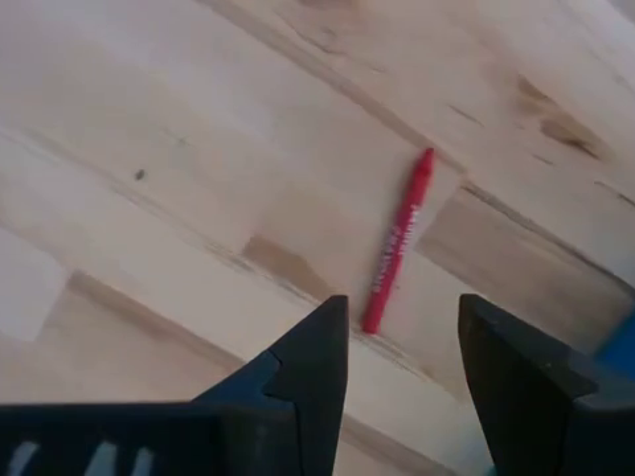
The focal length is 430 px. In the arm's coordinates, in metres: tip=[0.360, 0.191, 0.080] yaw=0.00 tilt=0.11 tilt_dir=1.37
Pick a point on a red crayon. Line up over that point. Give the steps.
Red crayon: at (420, 180)
Spot straight below the gripper: (387, 232)
Error right in the image ≈ 0.014 m
Error up in the image ≈ 0.023 m
Image right, in the arm's axes = (cos(yaw), sin(yaw)) = (cos(0.00), sin(0.00)) = (1.000, 0.000)
Image up, in the arm's axes = (-sin(yaw), cos(yaw)) = (0.000, 1.000)
Move = error right × image right + error up × image up = 0.014 × (1.000, 0.000) + 0.023 × (0.000, 1.000) = (0.014, 0.023) m
New position = tip + move = (0.360, 0.191) + (0.014, 0.023) = (0.374, 0.214) m
Length of the move = √(0.014² + 0.023²) = 0.027 m
Lined up to begin with (within 0.02 m)? 0.027 ≥ 0.02, so no
